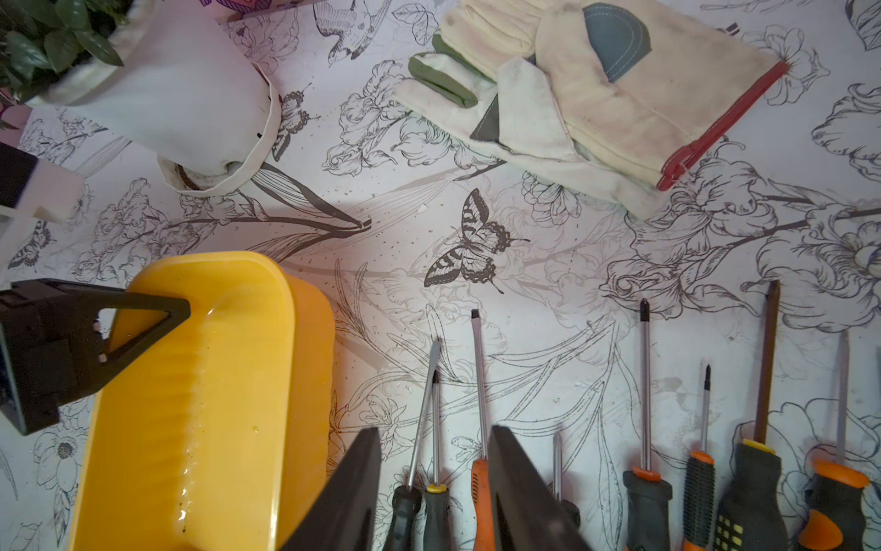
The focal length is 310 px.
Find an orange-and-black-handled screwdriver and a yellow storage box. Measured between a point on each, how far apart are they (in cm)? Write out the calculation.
Orange-and-black-handled screwdriver: at (699, 471), depth ≈ 18.6 cm
Yellow storage box: at (206, 452), depth ≈ 27.3 cm
Gap in the image plane ≈ 36.1 cm
Depth gap = 27.3 - 18.6 = 8.7 cm
Distance = sqrt(gap in the image plane^2 + depth gap^2) = sqrt(36.1^2 + 8.7^2) = 37.1 cm
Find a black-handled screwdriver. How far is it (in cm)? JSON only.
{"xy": [436, 519], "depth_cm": 21.1}
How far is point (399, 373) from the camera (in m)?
0.256
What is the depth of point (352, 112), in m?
0.334
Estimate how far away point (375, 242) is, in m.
0.290
